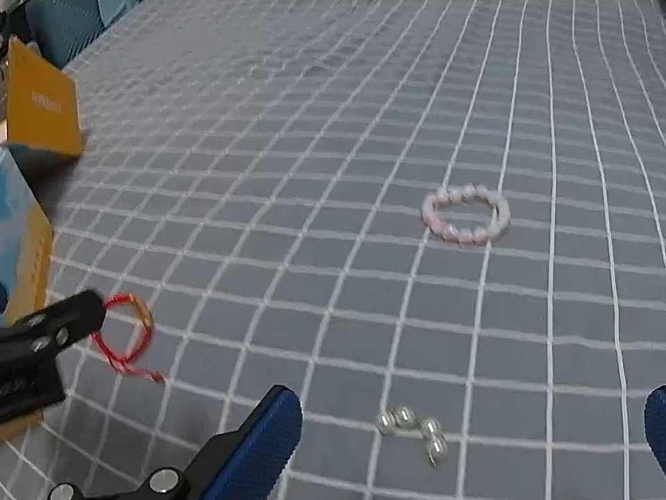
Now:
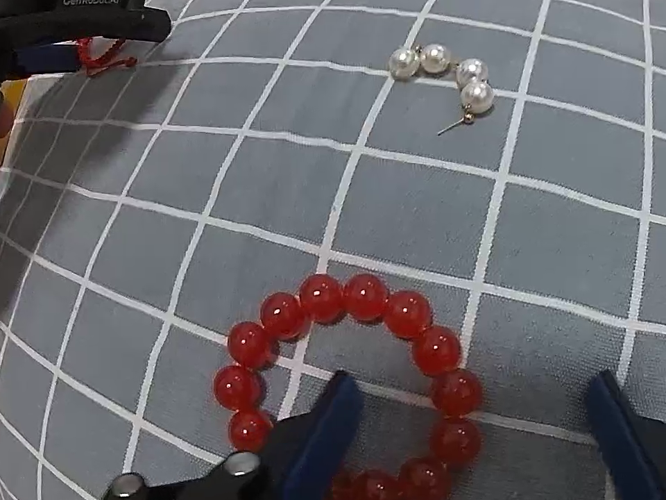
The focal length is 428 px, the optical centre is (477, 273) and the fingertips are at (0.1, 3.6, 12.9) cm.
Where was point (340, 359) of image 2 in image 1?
out of view
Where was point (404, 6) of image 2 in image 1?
[375, 359]
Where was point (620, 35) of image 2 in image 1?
[530, 363]
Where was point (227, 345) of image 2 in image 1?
out of view
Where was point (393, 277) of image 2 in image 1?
out of view
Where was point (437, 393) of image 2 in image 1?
out of view
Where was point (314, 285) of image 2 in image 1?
out of view
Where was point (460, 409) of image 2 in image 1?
out of view
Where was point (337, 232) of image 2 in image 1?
out of view
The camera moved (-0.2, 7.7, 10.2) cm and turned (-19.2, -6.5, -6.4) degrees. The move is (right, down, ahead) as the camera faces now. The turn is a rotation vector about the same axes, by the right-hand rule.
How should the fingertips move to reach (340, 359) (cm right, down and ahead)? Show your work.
Same point in image 1: out of view, so can't triangulate
Estimated depth ≈ 11.6 cm
Right of the camera ≈ -3.9 cm
Down from the camera ≈ 2.4 cm
From the fingertips = (right, down, depth) - fingertips = (-3.9, 2.4, 11.6) - (0.1, 3.6, 12.9) = (-4.0, -1.2, -1.3) cm
Would the fingertips close on that exact spot? maybe
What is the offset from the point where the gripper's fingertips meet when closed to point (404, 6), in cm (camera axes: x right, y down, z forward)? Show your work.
Same point in image 1: (375, 359)
Lens distortion: too large to triangulate
Estimated depth ≈ 16.1 cm
Right of the camera ≈ -3.2 cm
Down from the camera ≈ -11.8 cm
From the fingertips = (right, down, depth) - fingertips = (-3.2, -11.8, 16.1) - (0.1, 3.6, 12.9) = (-3.3, -15.4, 3.2) cm
Would the fingertips close on that exact spot? no
